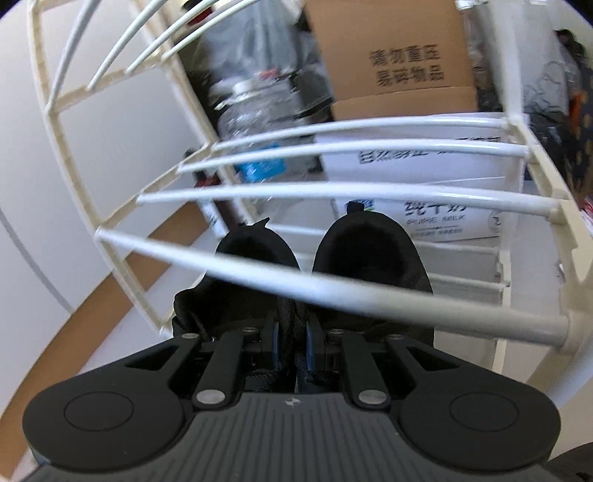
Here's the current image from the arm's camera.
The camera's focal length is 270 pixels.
Does point <198, 207> or the cardboard box at pixel <389, 56> sit farther from the camera?
[A] the cardboard box at pixel <389, 56>
[B] point <198, 207>
Answer: [B]
Please tell me the depth of point <148, 314> as seen from the camera.
[A] 24.4 in
[B] 13.0 in
Answer: [B]
What's the range from the camera to point <401, 109>?
[A] 32.5 in
[B] 8.5 in
[C] 16.6 in
Answer: [C]
Say which is nearer to the lens: point <134, 263> or point <410, 159>.
[A] point <410, 159>
[B] point <134, 263>
Answer: [A]
Tell me the distance from the viewpoint to point <297, 89>.
[A] 22.7 in
[B] 35.5 in
Answer: [A]
Distance from point <297, 89> to point <148, 314>?
[A] 9.4 in
[B] 14.5 in
[C] 35.1 in
[D] 22.6 in
Answer: [D]
From this vantage point, how far off is point <111, 346>?
[A] 9.6 in
[B] 15.7 in
[C] 25.9 in
Answer: [B]
